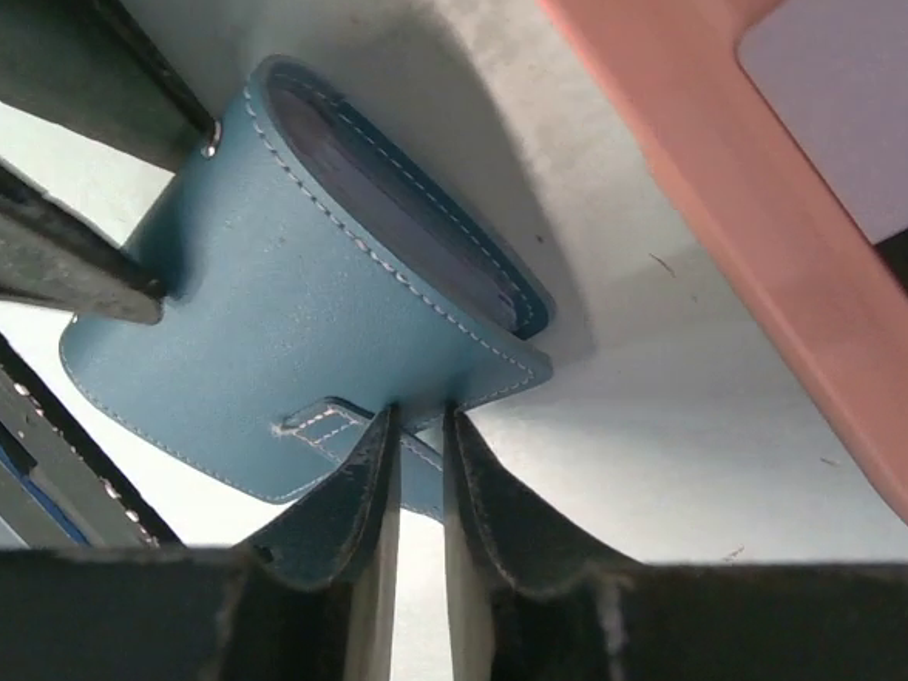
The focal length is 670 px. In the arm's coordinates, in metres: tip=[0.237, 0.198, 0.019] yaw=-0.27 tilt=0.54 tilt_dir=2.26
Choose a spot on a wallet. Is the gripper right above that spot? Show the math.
Wallet: at (357, 306)
Spot straight below the gripper: (442, 393)
Error right in the picture ≈ -0.005 m
Error up in the picture ≈ 0.037 m
Picture right, in the arm's axes = (cos(yaw), sin(yaw)) = (cos(-0.27), sin(-0.27)) = (0.964, -0.267)
Picture up, in the arm's axes = (-sin(yaw), cos(yaw)) = (0.267, 0.964)
Move = error right × picture right + error up × picture up = -0.005 × (0.964, -0.267) + 0.037 × (0.267, 0.964) = (0.005, 0.037) m
New position = tip + move = (0.237, 0.198) + (0.005, 0.037) = (0.242, 0.235) m
Distance to move = √(0.005² + 0.037²) = 0.037 m
Lined up (within 0.02 m)? 0.037 ≥ 0.02, so no
